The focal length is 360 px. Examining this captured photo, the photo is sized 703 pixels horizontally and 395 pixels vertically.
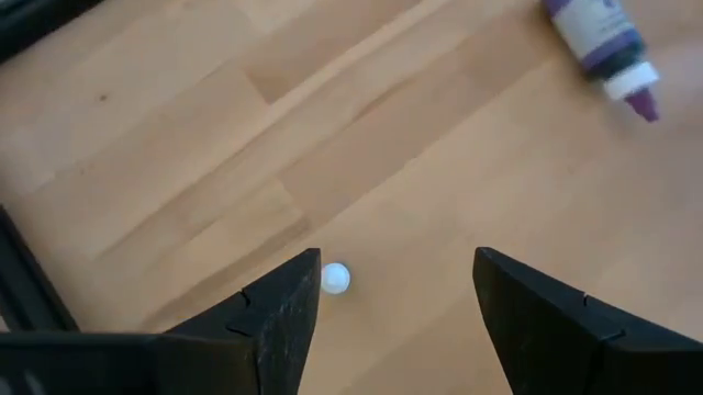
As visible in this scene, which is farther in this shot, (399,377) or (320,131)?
(320,131)

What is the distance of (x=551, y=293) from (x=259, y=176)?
8.15 inches

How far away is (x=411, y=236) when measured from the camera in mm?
242

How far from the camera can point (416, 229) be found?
0.797ft

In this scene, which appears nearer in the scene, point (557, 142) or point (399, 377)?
point (399, 377)

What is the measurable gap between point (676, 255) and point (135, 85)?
400 mm

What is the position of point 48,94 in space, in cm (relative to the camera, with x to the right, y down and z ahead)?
(-22.1, -7.7, 25.4)

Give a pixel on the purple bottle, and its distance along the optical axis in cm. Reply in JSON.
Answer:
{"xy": [603, 40], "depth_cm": 23.5}

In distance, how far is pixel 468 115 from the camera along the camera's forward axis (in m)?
0.256

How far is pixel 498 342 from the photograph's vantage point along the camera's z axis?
90 mm

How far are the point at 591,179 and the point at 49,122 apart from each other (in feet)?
1.270

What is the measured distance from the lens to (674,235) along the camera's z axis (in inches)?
9.64

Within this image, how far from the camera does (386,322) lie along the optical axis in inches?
9.19

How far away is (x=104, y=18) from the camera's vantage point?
0.865 feet

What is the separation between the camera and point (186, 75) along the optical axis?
0.258 metres

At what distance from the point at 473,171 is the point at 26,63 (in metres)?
0.333

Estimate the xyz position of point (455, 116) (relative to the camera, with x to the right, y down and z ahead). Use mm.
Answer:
(72, -61, 256)
